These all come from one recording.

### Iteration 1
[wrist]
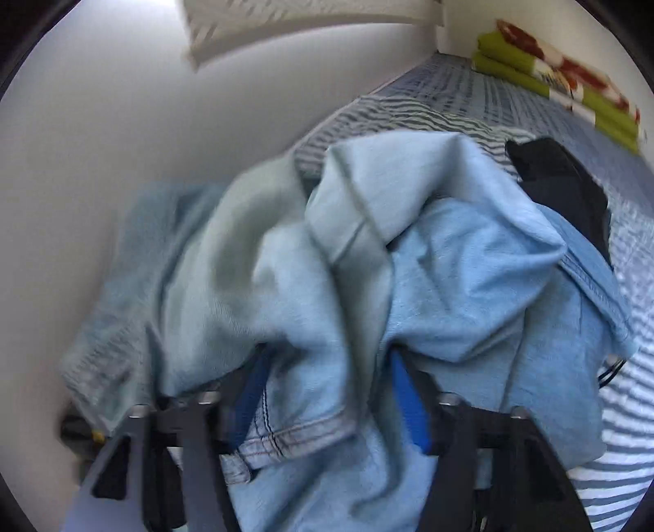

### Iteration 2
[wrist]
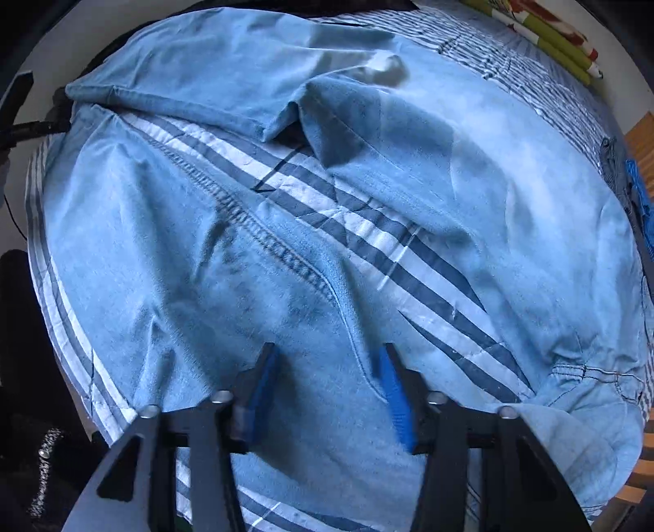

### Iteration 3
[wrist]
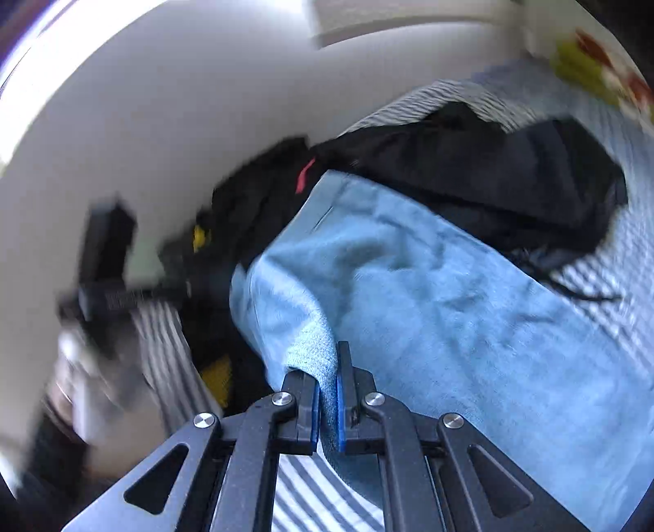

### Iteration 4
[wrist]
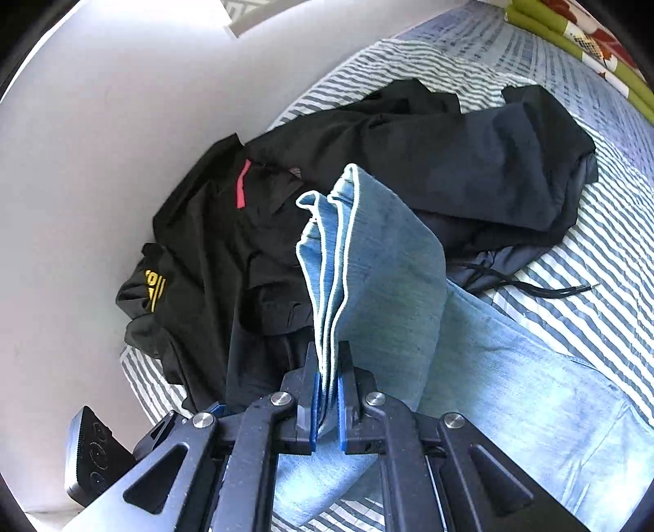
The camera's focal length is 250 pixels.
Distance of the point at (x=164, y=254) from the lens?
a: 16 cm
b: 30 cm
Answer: b
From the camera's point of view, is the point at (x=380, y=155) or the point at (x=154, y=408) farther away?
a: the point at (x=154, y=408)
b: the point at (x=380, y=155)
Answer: a
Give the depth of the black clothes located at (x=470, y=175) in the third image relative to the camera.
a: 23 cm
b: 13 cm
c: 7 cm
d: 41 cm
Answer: a
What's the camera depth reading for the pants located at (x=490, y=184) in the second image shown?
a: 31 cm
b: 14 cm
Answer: b
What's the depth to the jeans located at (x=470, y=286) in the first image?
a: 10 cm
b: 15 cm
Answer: a
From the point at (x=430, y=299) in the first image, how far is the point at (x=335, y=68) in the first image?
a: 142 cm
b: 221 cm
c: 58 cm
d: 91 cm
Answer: c
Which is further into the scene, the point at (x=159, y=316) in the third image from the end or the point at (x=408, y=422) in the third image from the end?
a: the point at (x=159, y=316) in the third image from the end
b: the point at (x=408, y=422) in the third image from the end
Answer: a
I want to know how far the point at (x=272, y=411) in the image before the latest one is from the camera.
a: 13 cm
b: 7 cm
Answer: b
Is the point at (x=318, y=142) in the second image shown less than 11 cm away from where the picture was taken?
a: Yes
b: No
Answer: b
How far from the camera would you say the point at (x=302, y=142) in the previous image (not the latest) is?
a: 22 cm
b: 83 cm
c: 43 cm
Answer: c
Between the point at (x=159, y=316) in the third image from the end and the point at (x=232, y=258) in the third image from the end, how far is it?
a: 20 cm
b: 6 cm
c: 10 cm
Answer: b
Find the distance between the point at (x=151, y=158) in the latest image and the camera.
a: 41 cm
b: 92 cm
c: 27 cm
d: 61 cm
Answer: c
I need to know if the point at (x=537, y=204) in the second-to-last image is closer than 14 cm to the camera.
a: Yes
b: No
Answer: b
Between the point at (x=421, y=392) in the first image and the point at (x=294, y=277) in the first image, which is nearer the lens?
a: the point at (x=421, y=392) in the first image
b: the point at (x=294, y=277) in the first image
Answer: a
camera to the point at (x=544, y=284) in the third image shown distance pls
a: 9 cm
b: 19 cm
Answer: b
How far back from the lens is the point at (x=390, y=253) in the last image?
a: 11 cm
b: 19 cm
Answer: a
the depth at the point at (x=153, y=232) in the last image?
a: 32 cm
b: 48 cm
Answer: a
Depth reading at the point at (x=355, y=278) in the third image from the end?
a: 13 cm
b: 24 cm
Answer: a
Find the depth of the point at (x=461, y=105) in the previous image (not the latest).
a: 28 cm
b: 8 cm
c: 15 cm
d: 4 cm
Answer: a
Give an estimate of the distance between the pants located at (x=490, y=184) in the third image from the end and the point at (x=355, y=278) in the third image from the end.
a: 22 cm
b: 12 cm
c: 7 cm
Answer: b
